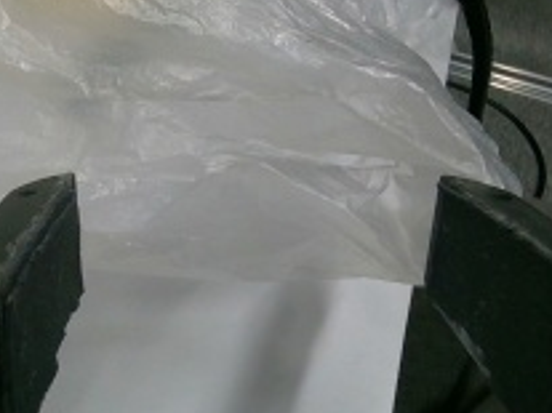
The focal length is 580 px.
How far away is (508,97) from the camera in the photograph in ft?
4.54

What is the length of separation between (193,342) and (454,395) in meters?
0.17

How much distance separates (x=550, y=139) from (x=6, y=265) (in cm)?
140.0

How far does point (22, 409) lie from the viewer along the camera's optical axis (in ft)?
0.24

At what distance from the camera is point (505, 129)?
1319 mm

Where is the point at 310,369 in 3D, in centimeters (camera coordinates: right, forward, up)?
(1.0, 18.0, -4.9)

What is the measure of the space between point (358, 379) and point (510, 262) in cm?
10.4

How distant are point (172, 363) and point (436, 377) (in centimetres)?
17.5

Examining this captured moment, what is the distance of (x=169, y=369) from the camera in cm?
17.2

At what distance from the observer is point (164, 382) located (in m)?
0.17

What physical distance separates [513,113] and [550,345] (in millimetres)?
1385

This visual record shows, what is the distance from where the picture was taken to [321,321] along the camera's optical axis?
0.19m

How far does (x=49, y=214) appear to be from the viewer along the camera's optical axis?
85 mm

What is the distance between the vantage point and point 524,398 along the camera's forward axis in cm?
8.4

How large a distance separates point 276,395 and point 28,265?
115mm

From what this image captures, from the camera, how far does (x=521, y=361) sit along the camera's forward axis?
0.08 m

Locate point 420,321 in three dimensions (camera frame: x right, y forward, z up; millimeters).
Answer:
(74, 320, -60)

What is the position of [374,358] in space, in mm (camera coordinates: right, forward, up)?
(29, 185, -46)
